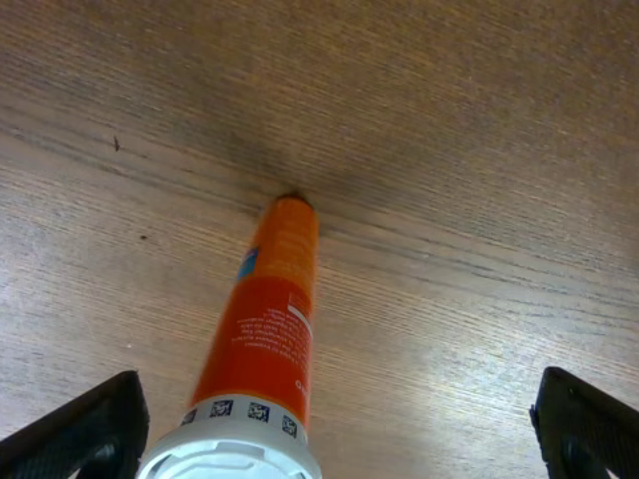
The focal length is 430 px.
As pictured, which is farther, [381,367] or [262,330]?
[381,367]

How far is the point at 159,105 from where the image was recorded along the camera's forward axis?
185 millimetres

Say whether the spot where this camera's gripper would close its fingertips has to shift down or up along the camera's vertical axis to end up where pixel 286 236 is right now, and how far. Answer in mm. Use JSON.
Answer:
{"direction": "up", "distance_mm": 35}

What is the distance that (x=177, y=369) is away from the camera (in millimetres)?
242

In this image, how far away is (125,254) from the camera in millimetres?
213

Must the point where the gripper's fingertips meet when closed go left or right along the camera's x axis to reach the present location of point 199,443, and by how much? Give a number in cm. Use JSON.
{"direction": "left", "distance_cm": 2.5}

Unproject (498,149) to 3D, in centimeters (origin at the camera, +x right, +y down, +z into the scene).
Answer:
(8.0, -4.0, 18.7)

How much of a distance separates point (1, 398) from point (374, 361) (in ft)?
0.695

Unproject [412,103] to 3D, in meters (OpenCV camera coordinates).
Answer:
(0.039, -0.058, 0.181)

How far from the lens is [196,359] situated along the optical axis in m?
0.238

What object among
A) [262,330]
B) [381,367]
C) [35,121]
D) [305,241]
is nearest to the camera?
[262,330]

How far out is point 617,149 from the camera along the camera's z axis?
0.185 m

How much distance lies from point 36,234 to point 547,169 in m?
0.240

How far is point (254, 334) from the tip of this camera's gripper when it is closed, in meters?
0.025

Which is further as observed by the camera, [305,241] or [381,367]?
[381,367]

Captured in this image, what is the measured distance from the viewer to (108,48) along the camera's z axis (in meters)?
0.176

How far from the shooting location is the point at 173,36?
17.4cm

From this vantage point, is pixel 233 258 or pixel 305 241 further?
pixel 233 258

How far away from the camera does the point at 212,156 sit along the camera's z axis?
19.3 cm

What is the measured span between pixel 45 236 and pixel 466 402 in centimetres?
23.8

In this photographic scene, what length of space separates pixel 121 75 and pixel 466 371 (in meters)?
0.223

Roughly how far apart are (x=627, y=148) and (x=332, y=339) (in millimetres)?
168

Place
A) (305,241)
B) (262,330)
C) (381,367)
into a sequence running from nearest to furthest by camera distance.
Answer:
(262,330) < (305,241) < (381,367)

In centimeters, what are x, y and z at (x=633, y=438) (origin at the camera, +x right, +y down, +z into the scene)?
(4.7, 3.0, 6.2)

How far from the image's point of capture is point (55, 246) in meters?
0.213

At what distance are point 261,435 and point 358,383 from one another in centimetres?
17.6

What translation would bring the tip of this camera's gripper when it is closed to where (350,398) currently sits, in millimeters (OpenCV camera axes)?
(14, 57, 152)
